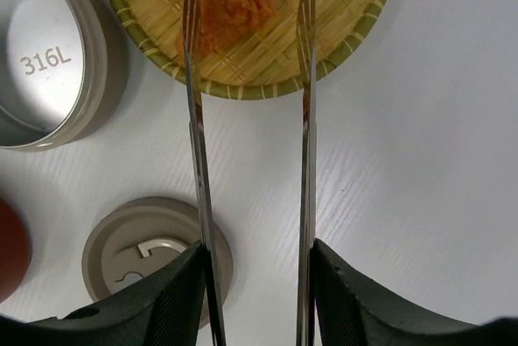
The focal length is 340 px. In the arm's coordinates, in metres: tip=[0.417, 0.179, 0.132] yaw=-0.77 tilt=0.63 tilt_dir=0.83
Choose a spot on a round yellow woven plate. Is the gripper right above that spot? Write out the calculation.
Round yellow woven plate: pixel (258, 68)
Where the gripper would land: (263, 186)
Gap right in the picture: about -0.004 m
Gap up in the picture: about 0.081 m
Picture right, in the arm's axes = (cos(yaw), sin(yaw)) = (cos(-0.77), sin(-0.77)) = (0.718, -0.696)
Picture up, in the arm's axes = (-sin(yaw), cos(yaw)) = (0.696, 0.718)
Move = gap right * picture right + gap up * picture up = -0.004 * (0.718, -0.696) + 0.081 * (0.696, 0.718) = (0.054, 0.061) m
New position = tip + move = (0.417, 0.179) + (0.054, 0.061) = (0.471, 0.240) m
Length of the move = sqrt(0.054^2 + 0.061^2) = 0.081 m
Lined up (within 0.02 m)? 0.081 >= 0.02, so no
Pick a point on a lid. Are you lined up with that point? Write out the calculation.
Lid: pixel (149, 230)
Where the gripper would land: (263, 186)
Gap right in the picture: about -0.085 m
Gap up in the picture: about -0.034 m
Picture right, in the arm's axes = (cos(yaw), sin(yaw)) = (cos(-0.77), sin(-0.77)) = (0.718, -0.696)
Picture up, in the arm's axes = (-sin(yaw), cos(yaw)) = (0.696, 0.718)
Move = gap right * picture right + gap up * picture up = -0.085 * (0.718, -0.696) + (-0.034) * (0.696, 0.718) = (-0.085, 0.035) m
New position = tip + move = (0.417, 0.179) + (-0.085, 0.035) = (0.332, 0.214) m
Length of the move = sqrt((-0.085)^2 + 0.035^2) = 0.092 m
Lined up (within 0.02 m)? 0.092 >= 0.02, so no
